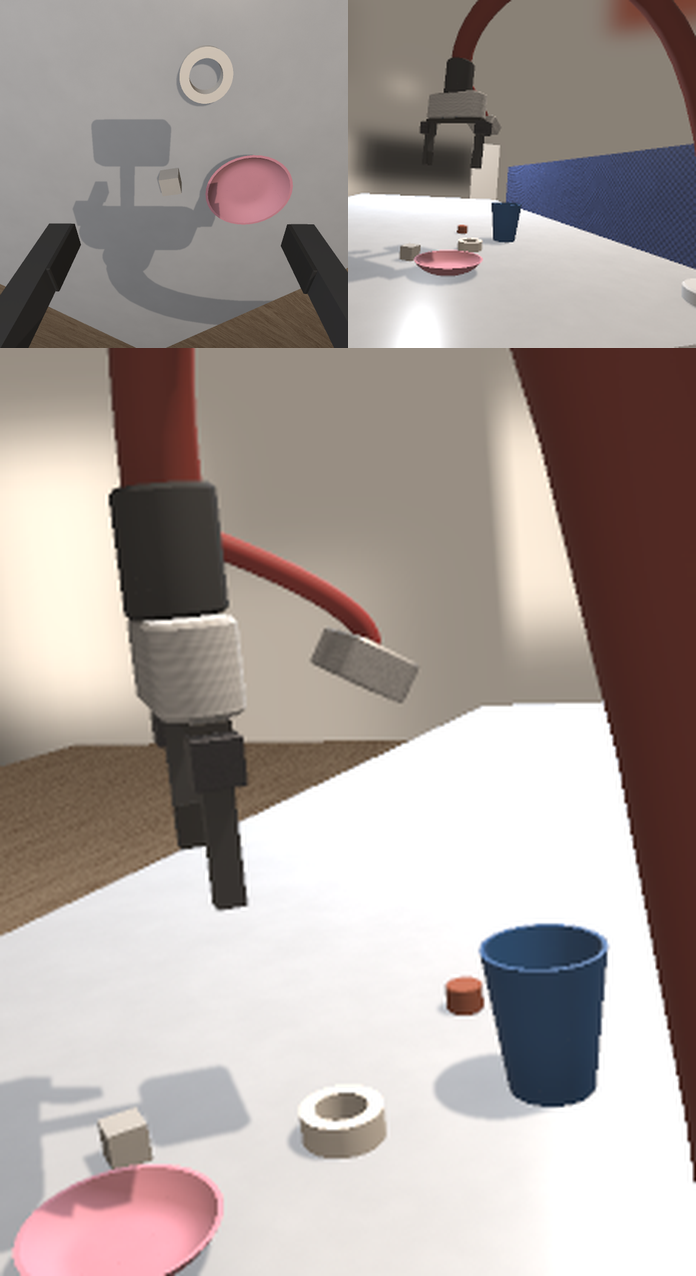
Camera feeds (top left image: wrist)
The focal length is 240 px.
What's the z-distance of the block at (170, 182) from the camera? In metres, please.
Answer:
It's 0.284 metres away.
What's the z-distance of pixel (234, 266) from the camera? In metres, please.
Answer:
It's 0.396 metres away.
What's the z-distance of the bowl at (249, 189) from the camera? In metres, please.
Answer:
It's 0.310 metres away.
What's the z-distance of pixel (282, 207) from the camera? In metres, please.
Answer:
It's 0.302 metres away.
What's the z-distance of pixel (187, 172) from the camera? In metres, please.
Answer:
It's 0.304 metres away.
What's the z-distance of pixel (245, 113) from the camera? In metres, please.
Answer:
It's 0.262 metres away.
